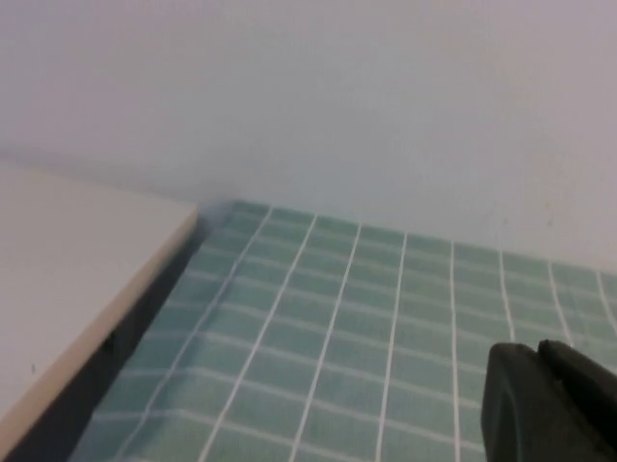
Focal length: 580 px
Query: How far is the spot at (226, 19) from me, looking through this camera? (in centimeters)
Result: around 59.6 centimeters
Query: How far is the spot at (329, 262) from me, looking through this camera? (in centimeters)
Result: around 59.8 centimeters
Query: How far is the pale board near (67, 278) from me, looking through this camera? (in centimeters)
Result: around 50.2 centimeters
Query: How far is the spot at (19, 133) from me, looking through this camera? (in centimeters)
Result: around 70.0 centimeters
